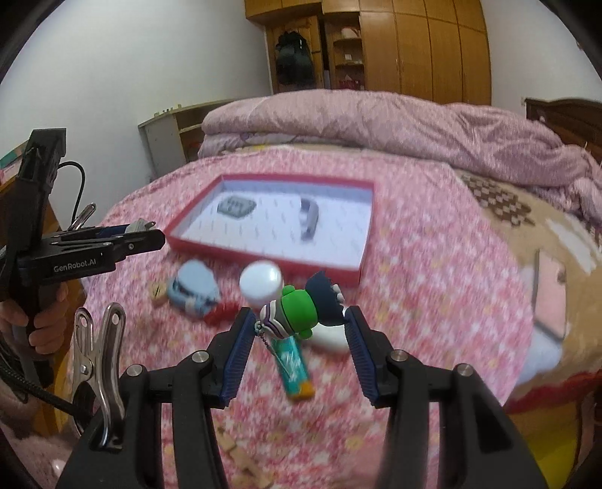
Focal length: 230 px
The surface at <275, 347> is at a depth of 199 millimeters.
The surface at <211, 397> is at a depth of 61 millimeters.
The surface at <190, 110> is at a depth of 1283 millimeters.
